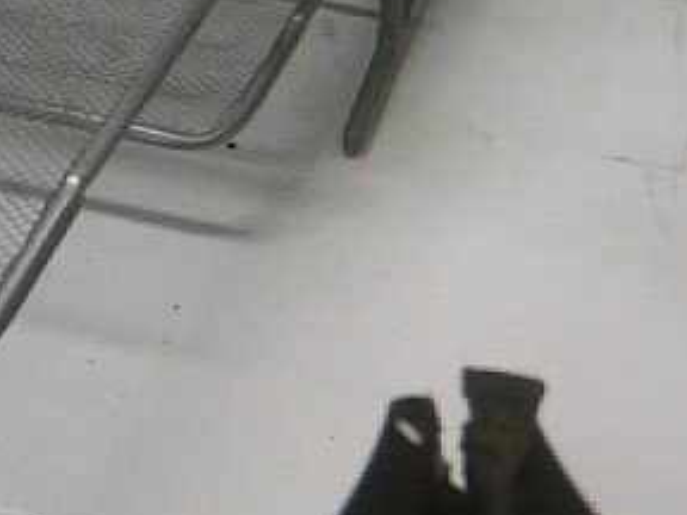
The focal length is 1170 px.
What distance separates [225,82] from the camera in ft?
1.42

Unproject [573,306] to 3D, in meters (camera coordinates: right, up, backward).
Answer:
(0.081, -0.017, -0.412)

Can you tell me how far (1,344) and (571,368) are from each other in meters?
0.19

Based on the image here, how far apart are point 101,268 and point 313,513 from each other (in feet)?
0.41

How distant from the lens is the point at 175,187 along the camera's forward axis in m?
0.46

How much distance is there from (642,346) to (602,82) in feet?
0.46

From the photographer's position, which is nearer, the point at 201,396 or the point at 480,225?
the point at 201,396

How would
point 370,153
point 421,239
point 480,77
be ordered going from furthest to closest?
point 480,77, point 370,153, point 421,239

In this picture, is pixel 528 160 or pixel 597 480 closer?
pixel 597 480

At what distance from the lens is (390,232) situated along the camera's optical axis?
1.436ft

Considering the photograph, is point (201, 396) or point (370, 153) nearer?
point (201, 396)

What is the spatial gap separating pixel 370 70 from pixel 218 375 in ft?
0.51

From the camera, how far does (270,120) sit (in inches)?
18.89

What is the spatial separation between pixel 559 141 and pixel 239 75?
13.2cm

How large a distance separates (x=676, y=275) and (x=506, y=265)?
0.202ft

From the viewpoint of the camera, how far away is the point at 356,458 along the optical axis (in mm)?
375

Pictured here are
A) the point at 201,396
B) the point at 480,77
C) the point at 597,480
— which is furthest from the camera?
the point at 480,77

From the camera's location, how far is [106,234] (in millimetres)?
440

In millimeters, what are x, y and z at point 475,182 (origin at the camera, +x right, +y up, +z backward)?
(52, 29, -455)

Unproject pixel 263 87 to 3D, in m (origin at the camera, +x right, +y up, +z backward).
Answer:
(-0.028, 0.060, -0.413)

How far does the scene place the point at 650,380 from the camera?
15.34 inches

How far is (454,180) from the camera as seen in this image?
0.46 m

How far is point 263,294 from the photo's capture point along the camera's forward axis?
1.378 ft
